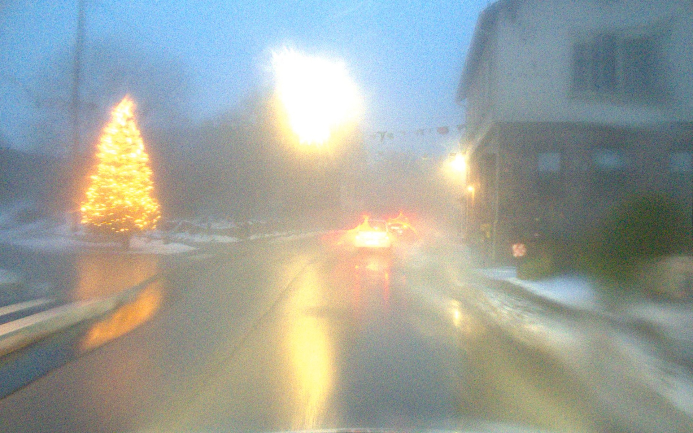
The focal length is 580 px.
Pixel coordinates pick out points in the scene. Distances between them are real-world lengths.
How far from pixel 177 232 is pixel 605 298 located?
23417 mm

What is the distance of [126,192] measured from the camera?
2159 centimetres

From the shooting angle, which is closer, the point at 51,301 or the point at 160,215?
the point at 51,301

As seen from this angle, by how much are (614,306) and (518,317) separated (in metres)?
1.89

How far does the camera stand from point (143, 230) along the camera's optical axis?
21943mm

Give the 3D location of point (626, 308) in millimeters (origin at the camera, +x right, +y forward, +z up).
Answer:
(4251, 9050, -1419)

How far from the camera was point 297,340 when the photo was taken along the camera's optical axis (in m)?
7.09

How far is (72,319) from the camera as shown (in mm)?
7981

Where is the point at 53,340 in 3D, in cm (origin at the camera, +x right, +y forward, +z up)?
(-386, 753, -157)

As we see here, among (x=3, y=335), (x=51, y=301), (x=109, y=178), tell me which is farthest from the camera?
(x=109, y=178)

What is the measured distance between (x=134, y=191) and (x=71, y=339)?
15118mm

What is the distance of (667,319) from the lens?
775cm

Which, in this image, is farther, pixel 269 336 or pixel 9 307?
pixel 9 307

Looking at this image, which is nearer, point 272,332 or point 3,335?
point 3,335

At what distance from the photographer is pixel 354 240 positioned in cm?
2438

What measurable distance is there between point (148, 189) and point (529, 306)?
55.6 feet

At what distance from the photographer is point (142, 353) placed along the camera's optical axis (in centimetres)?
643

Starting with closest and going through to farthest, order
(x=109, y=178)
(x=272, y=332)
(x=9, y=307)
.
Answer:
(x=272, y=332)
(x=9, y=307)
(x=109, y=178)

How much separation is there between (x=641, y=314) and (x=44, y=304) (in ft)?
28.3

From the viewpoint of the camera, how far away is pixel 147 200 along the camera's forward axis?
865 inches

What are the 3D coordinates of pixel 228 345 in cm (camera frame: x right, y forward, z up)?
(-143, 675, -146)

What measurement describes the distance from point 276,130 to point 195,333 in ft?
61.3

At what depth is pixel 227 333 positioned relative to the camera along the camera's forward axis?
7381 mm
